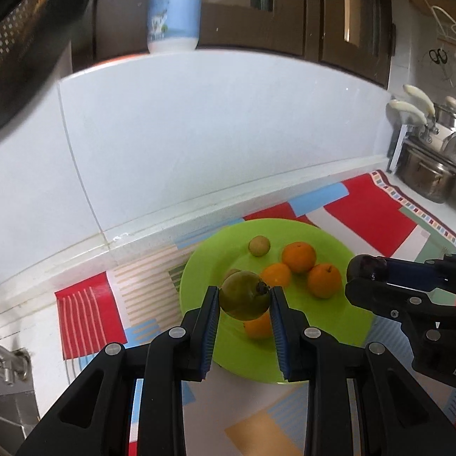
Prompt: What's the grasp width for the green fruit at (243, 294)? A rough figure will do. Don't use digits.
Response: Twenty-seven millimetres

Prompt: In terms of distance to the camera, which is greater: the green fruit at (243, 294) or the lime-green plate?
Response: The lime-green plate

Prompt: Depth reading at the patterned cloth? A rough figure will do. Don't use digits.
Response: Two hundred seventeen millimetres

